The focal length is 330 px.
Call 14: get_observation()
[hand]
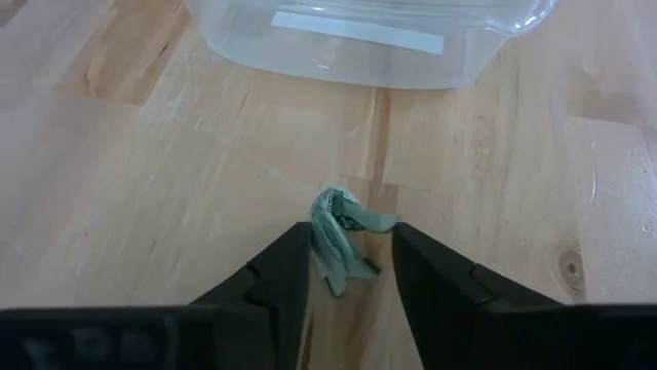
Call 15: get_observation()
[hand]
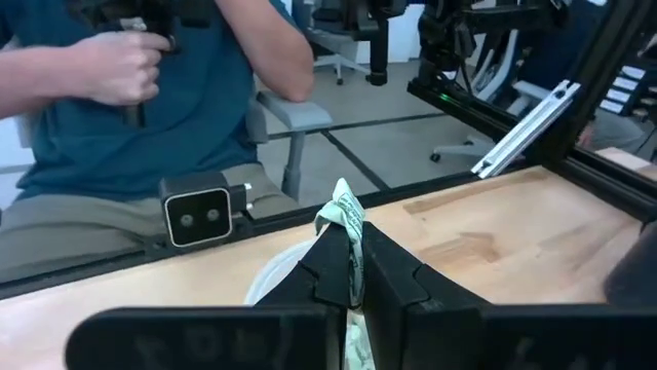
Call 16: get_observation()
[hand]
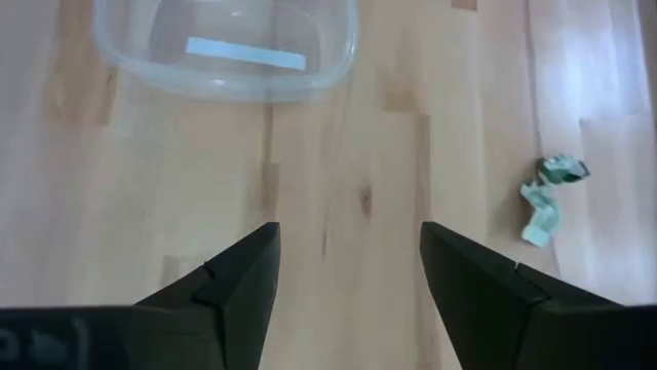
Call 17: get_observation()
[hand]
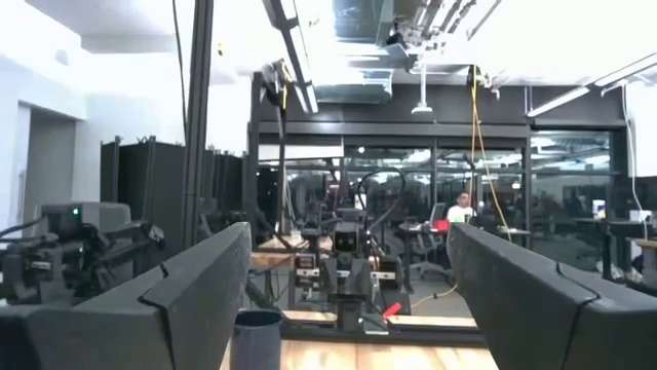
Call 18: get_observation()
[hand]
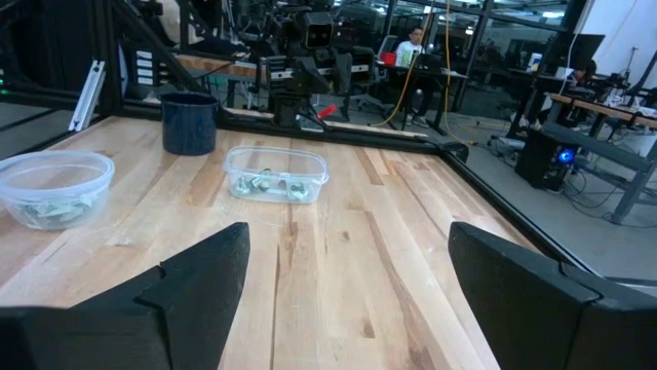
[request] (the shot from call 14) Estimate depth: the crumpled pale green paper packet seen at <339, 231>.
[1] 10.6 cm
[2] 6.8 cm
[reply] [1]
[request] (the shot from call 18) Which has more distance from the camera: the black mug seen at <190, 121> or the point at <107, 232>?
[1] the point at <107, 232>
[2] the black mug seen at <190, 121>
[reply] [2]
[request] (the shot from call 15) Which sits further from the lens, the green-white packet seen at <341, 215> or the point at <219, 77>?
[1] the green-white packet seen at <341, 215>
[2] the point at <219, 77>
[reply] [2]
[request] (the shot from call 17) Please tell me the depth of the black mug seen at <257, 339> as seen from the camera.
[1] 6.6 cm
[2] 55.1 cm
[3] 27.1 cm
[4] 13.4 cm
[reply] [2]
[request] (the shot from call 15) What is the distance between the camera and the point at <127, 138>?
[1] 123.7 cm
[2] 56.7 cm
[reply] [2]
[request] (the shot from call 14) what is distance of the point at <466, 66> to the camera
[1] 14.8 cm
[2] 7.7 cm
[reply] [1]
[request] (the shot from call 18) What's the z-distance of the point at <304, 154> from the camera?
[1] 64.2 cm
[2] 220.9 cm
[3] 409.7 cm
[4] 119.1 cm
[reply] [1]
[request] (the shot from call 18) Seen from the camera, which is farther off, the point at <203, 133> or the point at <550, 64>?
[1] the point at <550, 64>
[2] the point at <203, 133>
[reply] [1]
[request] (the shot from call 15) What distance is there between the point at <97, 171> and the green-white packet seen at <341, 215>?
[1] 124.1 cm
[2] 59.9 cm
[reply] [2]
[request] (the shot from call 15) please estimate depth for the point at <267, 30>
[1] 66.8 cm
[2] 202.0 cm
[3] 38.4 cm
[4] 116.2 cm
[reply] [1]
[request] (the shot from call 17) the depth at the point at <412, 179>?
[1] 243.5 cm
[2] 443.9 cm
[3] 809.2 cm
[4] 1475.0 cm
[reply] [2]
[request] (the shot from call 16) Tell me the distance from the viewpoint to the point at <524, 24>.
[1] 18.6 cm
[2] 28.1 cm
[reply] [2]
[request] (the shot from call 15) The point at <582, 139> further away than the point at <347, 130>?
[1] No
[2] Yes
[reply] [1]
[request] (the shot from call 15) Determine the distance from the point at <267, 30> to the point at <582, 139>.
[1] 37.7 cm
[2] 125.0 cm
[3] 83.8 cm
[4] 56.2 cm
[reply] [4]
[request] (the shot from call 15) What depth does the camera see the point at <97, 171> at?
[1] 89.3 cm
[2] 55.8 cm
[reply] [2]
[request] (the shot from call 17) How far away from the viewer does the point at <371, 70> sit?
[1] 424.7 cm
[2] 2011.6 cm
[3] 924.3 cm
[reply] [1]
